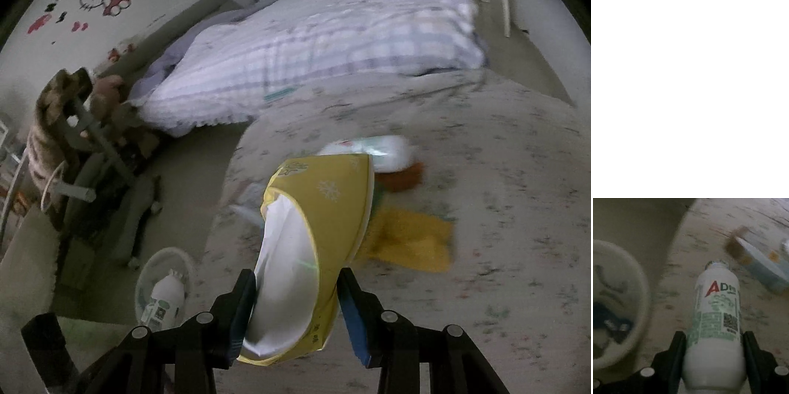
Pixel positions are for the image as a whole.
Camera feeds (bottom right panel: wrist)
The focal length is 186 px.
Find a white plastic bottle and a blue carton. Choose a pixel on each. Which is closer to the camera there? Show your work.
White plastic bottle: pixel (716, 318), depth: about 10.9 cm
Blue carton: pixel (763, 266), depth: about 26.7 cm
Comparison: 10.9 < 26.7
Answer: white plastic bottle
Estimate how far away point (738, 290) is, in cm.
13.5
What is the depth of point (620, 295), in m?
0.31
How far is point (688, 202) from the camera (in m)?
0.88
